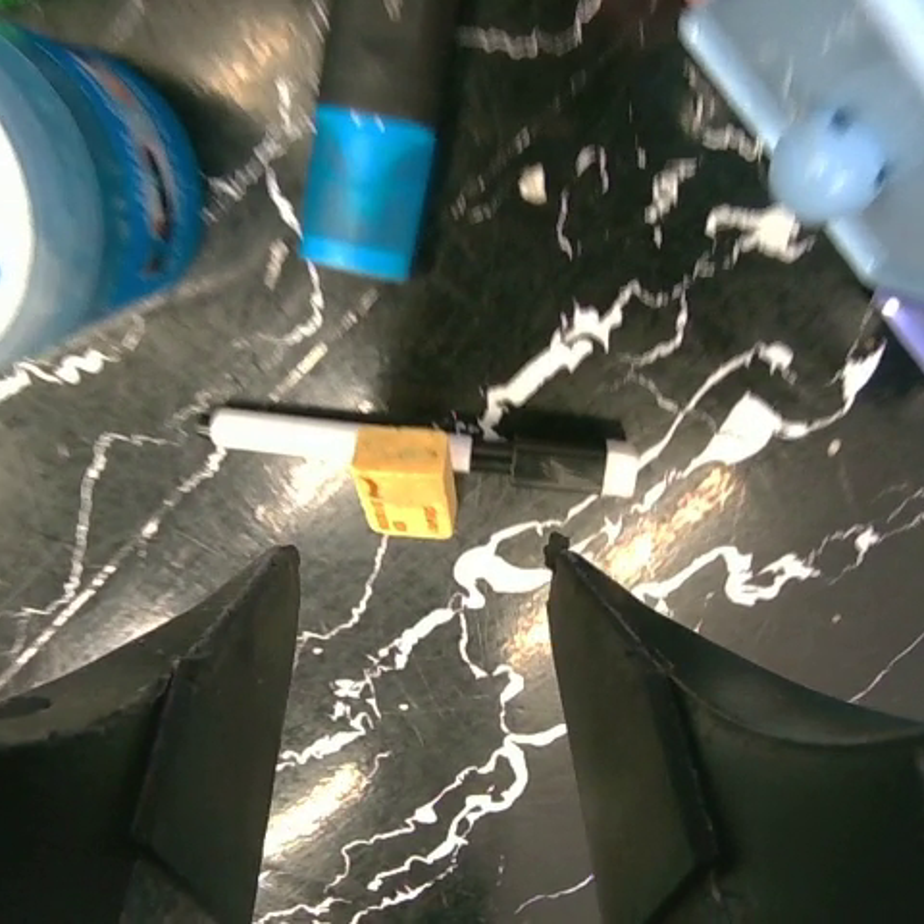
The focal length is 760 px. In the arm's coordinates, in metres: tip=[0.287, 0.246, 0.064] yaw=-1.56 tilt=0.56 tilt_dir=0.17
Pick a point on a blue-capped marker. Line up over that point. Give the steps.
Blue-capped marker: at (387, 49)
Going straight down, the gripper lands at: (433, 508)
Error right in the image ≈ -0.009 m
Error up in the image ≈ 0.099 m
Image right, in the arm's axes = (cos(yaw), sin(yaw)) = (cos(-1.56), sin(-1.56)) = (0.011, -1.000)
Image up, in the arm's axes = (-sin(yaw), cos(yaw)) = (1.000, 0.011)
Move = error right × image right + error up × image up = -0.009 × (0.011, -1.000) + 0.099 × (1.000, 0.011) = (0.099, 0.010) m
Target = tip + move = (0.287, 0.246) + (0.099, 0.010) = (0.386, 0.256) m
Distance to move = √(0.099² + 0.010²) = 0.100 m
Lined up already (within 0.02 m)? 0.100 ≥ 0.02, so no
